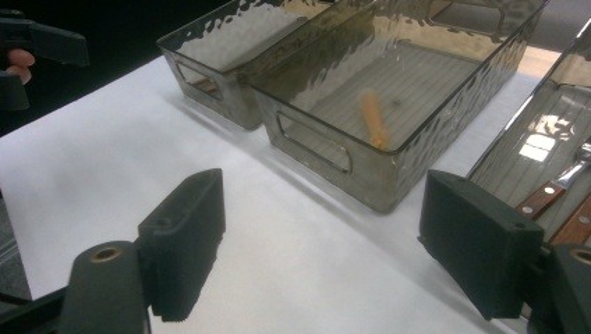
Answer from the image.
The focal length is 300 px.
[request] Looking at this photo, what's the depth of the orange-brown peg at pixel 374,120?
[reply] Approx. 30.9cm.
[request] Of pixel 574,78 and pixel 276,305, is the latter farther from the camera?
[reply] No.
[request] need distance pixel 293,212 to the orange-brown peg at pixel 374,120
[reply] Approx. 12.7cm.
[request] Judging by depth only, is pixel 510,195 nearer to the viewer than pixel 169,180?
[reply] Yes.
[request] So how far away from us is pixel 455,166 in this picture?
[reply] Approx. 27.1cm.
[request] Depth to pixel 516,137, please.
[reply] Approx. 25.0cm.
